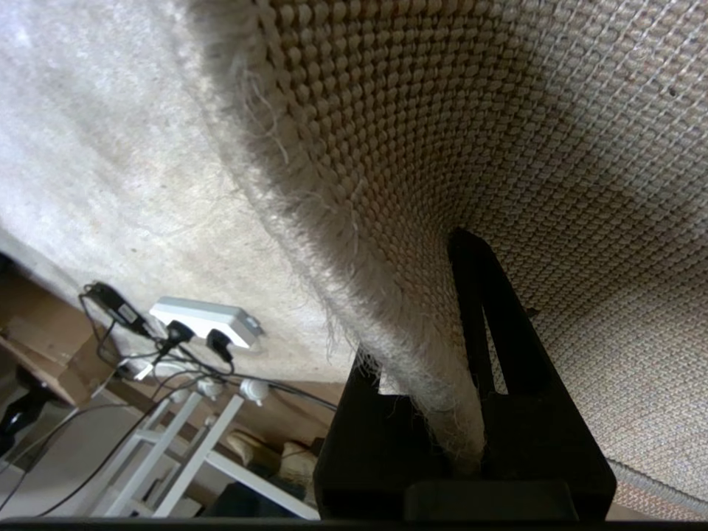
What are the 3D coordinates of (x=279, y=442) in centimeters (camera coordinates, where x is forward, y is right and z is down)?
(123.6, -19.2, 45.5)

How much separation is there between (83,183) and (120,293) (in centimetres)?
31.2

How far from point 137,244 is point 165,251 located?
0.049 metres

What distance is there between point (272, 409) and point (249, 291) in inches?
21.48

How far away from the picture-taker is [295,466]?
1.141 m

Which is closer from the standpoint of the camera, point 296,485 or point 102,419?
point 296,485

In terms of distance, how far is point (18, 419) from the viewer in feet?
4.106

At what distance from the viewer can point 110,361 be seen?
1177mm

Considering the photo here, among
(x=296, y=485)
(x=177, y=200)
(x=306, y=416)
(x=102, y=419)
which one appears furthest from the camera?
(x=102, y=419)

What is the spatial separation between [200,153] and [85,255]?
452 mm

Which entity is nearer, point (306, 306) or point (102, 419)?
point (306, 306)

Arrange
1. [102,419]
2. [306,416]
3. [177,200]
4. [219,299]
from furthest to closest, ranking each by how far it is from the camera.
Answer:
[102,419] > [306,416] > [219,299] > [177,200]

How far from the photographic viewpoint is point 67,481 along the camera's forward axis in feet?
4.341

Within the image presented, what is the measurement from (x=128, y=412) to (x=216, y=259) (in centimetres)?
105.1

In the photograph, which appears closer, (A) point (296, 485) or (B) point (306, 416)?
(B) point (306, 416)

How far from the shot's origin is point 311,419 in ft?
3.156

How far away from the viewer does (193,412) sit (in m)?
1.019

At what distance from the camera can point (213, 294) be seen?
0.638 m

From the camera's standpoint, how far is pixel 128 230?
1.974ft

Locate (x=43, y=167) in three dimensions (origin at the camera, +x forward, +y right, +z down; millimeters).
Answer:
(570, -350, -111)

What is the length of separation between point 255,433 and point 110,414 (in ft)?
1.406

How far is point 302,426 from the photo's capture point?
1.029m

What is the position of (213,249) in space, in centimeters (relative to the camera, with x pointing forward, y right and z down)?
(53.4, -15.2, -1.6)
